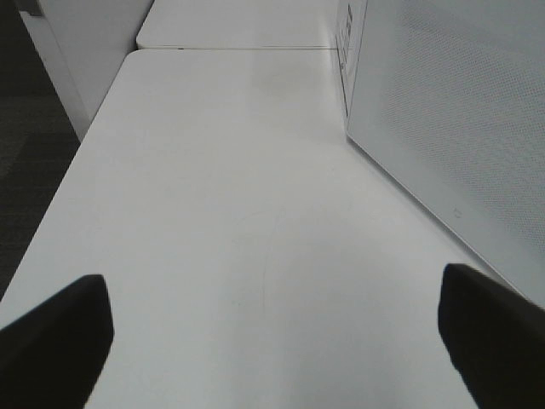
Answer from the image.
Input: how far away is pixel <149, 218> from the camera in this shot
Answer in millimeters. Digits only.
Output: 466
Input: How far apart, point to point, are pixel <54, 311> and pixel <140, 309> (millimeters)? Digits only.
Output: 319
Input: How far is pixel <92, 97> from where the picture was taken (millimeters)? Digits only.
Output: 587
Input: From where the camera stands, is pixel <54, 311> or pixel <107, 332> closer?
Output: pixel <54, 311>
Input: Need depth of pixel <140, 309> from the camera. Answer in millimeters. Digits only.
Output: 393
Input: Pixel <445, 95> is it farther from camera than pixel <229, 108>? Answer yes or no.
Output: no
